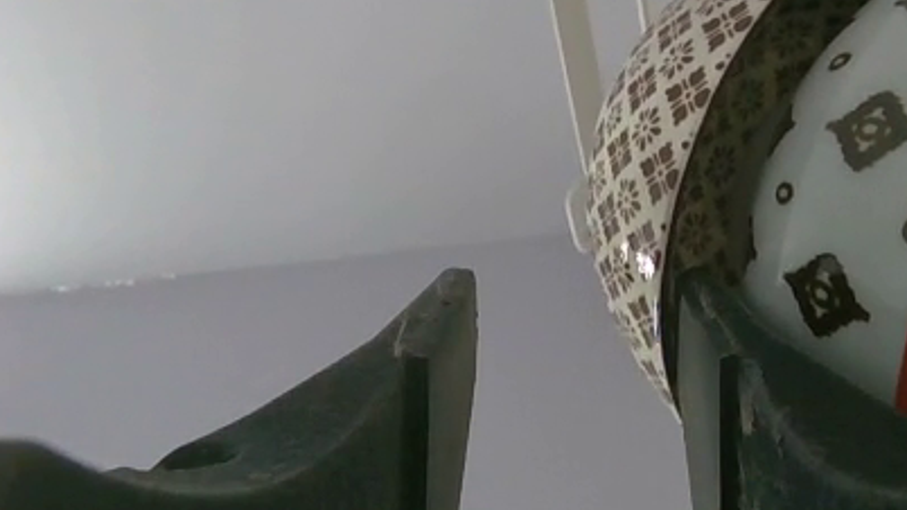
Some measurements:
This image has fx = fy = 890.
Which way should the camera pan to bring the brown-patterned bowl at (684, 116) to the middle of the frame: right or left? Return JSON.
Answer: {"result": "right"}
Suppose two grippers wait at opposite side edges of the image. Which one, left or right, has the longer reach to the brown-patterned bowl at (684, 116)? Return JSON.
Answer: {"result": "left"}
